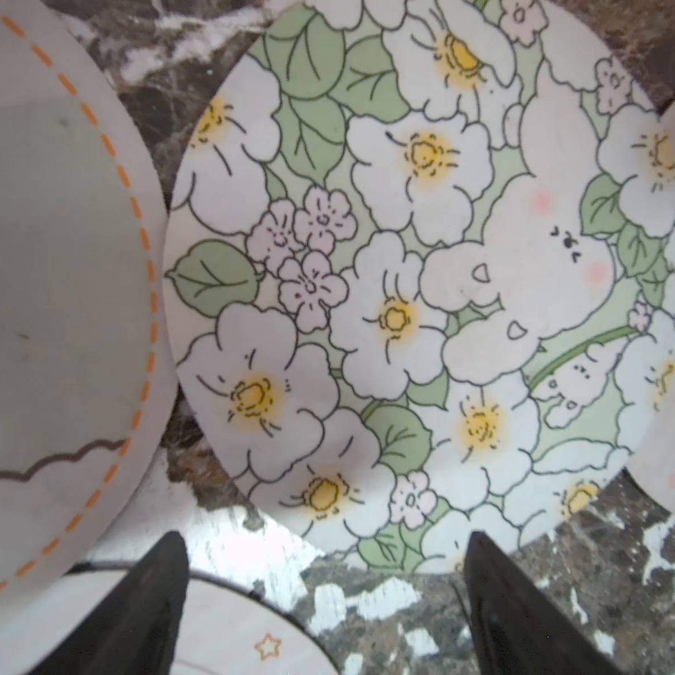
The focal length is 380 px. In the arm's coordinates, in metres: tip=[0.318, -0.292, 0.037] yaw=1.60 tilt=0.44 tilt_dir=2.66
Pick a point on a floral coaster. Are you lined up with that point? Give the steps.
Floral coaster: at (427, 237)
Where the gripper would land: (309, 497)
Offset right in the picture ≈ 0.038 m
Offset up in the picture ≈ 0.077 m
Picture right, in the arm's axes = (cos(yaw), sin(yaw)) = (cos(1.60), sin(1.60)) = (-0.029, 1.000)
Picture up, in the arm's axes = (-sin(yaw), cos(yaw)) = (-1.000, -0.029)
Move = offset right × picture right + offset up × picture up = 0.038 × (-0.029, 1.000) + 0.077 × (-1.000, -0.029) = (-0.078, 0.036) m
Target = tip + move = (0.318, -0.292) + (-0.078, 0.036) = (0.240, -0.256) m
Distance to move = √((-0.078)² + 0.036²) = 0.086 m
Lined up (within 0.02 m)? 0.086 ≥ 0.02, so no
